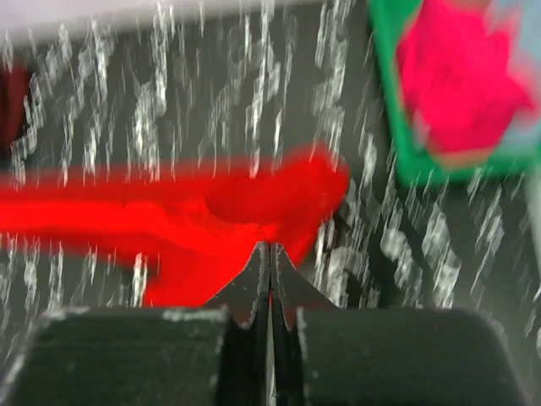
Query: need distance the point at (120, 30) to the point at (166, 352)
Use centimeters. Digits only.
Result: 80
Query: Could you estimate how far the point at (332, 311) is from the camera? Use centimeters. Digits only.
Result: 3
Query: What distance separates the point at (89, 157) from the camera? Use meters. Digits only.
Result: 0.60
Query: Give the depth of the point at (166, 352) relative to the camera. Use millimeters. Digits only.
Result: 31
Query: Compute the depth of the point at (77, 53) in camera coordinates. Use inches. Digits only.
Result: 27
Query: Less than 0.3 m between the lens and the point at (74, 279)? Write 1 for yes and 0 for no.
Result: 0
